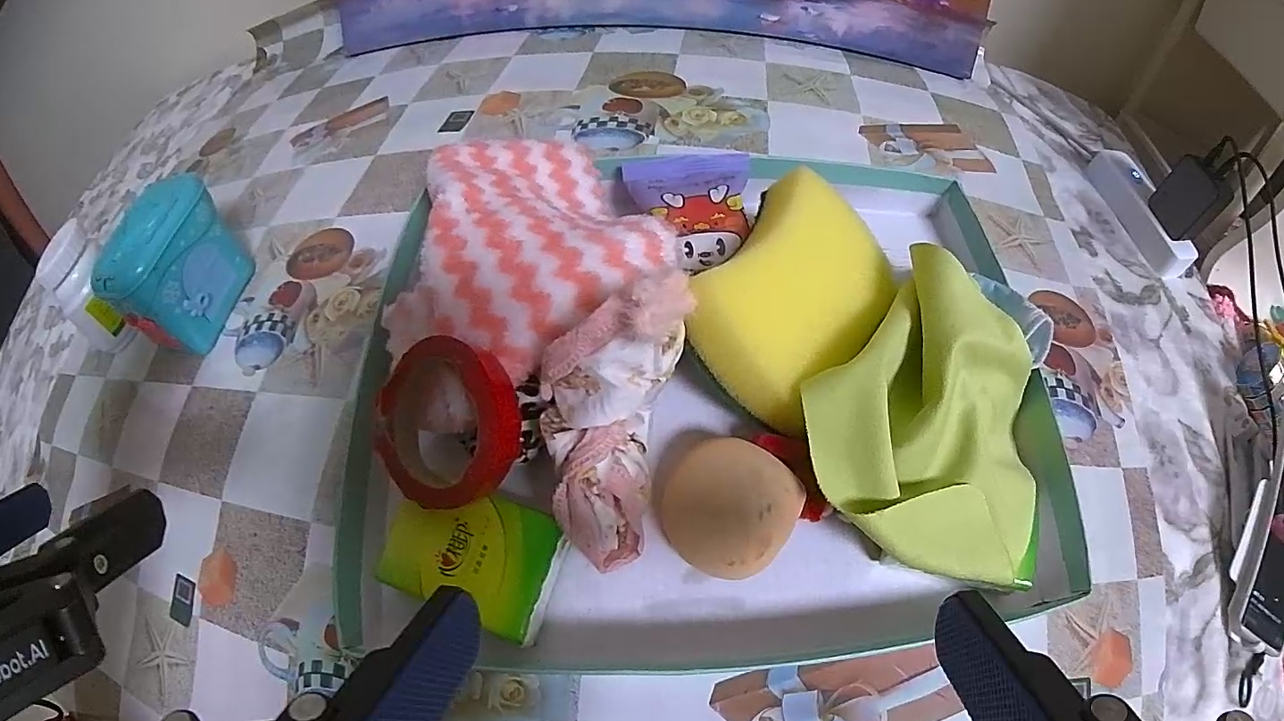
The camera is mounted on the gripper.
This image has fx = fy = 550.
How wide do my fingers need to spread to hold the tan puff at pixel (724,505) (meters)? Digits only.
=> 0.05
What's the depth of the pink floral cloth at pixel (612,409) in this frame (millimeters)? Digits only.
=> 170
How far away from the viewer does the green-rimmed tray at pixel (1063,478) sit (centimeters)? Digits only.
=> 20
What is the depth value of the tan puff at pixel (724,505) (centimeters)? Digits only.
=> 19
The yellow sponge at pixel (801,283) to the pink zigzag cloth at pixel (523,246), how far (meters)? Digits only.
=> 0.10
